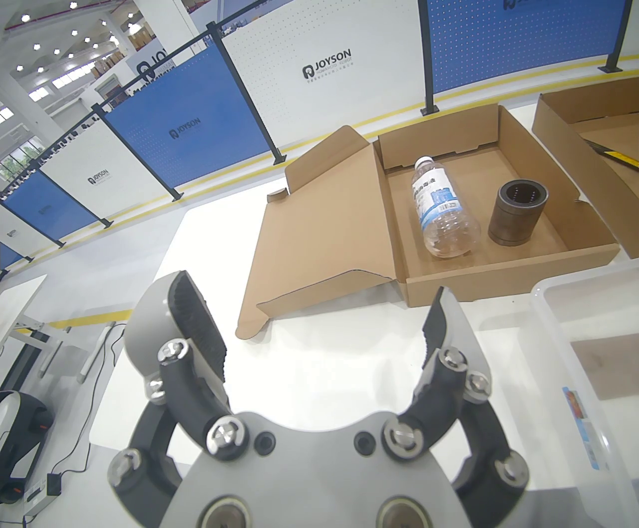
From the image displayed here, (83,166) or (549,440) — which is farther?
(83,166)

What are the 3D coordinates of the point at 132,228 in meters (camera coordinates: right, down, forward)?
(-2.414, -0.611, 3.078)

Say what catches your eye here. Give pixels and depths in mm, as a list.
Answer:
- hollow bore (523, 193): 280 mm
- white cap (423, 160): 389 mm

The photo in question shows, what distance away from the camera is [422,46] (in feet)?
5.528

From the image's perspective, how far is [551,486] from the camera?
177 millimetres

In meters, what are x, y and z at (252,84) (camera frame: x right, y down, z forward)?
(-0.531, -1.642, 1.995)

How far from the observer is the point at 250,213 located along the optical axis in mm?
580

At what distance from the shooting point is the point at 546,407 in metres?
0.210

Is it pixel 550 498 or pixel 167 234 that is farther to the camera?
pixel 167 234

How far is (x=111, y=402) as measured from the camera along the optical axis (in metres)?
0.414

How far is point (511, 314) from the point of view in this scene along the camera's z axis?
10.50 inches

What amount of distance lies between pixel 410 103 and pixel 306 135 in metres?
0.984

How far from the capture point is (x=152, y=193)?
314.7 cm

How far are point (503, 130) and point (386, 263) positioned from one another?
13.30 inches

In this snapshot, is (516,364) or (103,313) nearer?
(516,364)

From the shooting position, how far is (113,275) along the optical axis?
2537 millimetres

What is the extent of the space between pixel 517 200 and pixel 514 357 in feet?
0.631

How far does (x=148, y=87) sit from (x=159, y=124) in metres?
0.339
